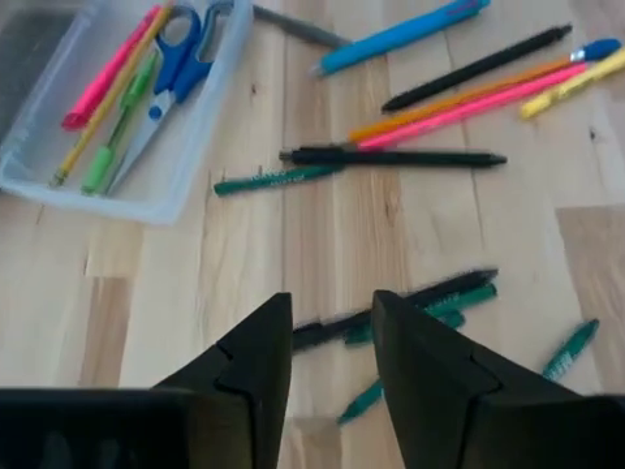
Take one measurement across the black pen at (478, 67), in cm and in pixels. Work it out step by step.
Real size ~ 14.6 cm
Endpoints: (382, 110), (571, 27)
Size in the image = sqrt((571 - 382)**2 + (110 - 27)**2) = 206 px
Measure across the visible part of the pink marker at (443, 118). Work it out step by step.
Real size ~ 16.0 cm
Endpoints: (361, 149), (586, 67)
Size in the image = sqrt((586 - 361)**2 + (149 - 67)**2) = 239 px
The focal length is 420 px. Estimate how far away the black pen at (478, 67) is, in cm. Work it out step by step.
Distance = focal length * real size / size in the image = 420 * 14.6 / 206 = 29.8 cm
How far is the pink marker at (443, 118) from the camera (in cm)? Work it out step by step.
Distance = focal length * real size / size in the image = 420 * 16.0 / 239 = 28.1 cm
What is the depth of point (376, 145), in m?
0.281
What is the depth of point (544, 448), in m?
0.044
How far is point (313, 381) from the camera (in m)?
0.232
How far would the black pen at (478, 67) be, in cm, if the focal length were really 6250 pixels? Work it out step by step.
Distance = focal length * real size / size in the image = 6250 * 14.6 / 206 = 443.0 cm
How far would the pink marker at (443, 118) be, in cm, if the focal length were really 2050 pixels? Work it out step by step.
Distance = focal length * real size / size in the image = 2050 * 16.0 / 239 = 137.2 cm
